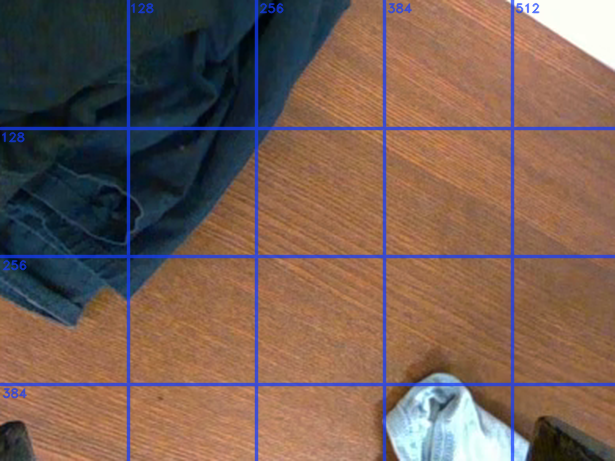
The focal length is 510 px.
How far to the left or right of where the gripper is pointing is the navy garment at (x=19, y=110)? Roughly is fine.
I'd say 13 centimetres to the left.

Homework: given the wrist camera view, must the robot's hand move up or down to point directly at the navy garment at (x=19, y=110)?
Looks like up.

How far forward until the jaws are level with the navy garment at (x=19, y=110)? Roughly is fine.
18 centimetres forward.

